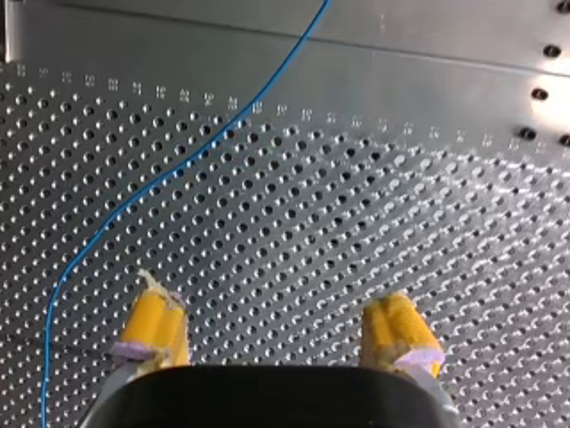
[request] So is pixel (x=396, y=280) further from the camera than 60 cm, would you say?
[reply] No
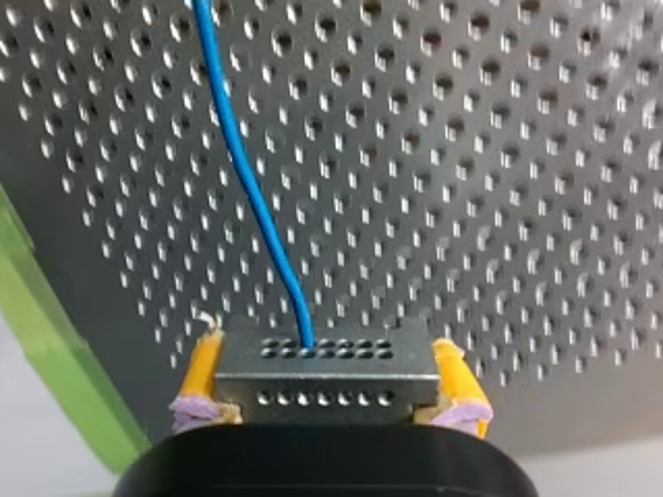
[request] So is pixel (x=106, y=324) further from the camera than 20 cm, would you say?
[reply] Yes
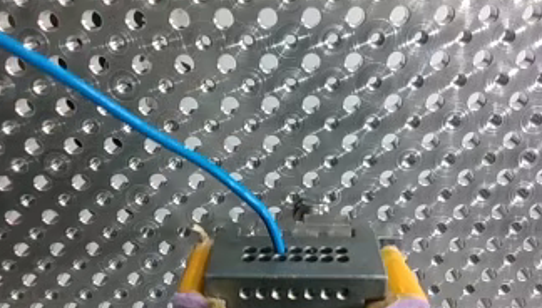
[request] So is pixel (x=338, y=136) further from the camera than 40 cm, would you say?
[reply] No
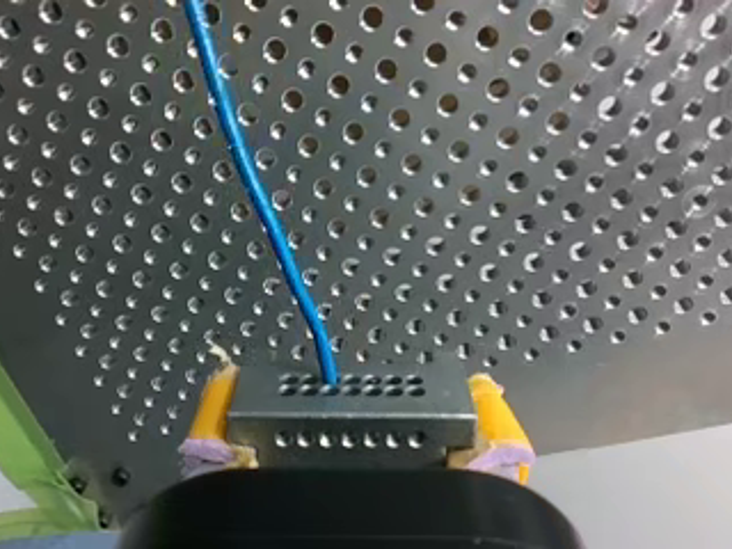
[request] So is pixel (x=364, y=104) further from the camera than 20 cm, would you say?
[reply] Yes
